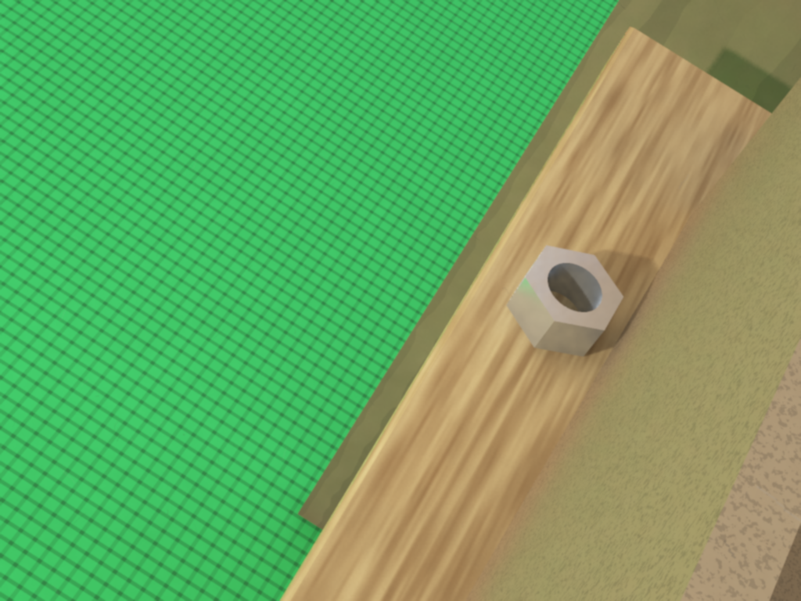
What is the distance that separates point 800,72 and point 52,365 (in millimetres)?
651

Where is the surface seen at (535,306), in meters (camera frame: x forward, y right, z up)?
(0.502, 0.046, -0.002)

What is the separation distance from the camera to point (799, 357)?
0.759 feet

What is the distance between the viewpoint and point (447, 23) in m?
1.523

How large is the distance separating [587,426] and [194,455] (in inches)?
29.01

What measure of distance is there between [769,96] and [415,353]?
1.048 feet

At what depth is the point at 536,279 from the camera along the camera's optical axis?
0.503m

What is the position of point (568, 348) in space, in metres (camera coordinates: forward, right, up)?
(0.509, 0.058, -0.017)

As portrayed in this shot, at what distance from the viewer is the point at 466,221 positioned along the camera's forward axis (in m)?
1.373

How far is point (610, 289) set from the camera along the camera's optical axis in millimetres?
513

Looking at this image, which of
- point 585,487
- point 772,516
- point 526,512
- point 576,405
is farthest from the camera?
point 576,405

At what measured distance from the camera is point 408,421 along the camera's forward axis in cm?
47.3

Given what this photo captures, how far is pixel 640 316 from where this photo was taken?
0.502 metres

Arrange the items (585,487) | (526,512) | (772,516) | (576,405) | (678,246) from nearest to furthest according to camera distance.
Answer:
(772,516) → (585,487) → (526,512) → (576,405) → (678,246)

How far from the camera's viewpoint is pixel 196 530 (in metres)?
1.100

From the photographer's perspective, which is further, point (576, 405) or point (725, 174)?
point (725, 174)

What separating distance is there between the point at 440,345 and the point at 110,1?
97.2 cm

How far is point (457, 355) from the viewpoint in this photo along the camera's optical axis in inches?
19.50

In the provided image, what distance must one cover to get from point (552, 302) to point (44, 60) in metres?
0.914

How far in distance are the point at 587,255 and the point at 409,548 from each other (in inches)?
5.16

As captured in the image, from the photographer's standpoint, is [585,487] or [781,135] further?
[781,135]

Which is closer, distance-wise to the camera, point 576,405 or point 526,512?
point 526,512

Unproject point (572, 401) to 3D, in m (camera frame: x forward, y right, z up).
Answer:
(0.501, 0.058, -0.034)
